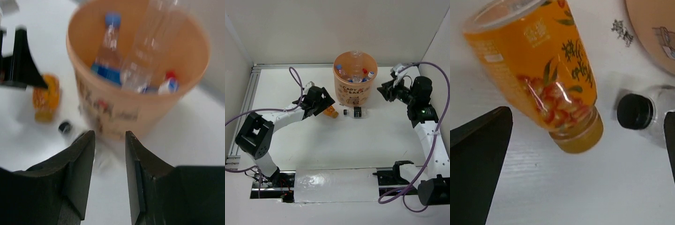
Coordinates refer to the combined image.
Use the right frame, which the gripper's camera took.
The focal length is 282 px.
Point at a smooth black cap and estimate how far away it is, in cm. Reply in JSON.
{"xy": [635, 111], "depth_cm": 24.2}
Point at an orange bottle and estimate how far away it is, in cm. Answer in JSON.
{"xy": [537, 64], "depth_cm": 15.1}
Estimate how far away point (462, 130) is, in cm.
10.8
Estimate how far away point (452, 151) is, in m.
0.092
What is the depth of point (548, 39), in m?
0.148
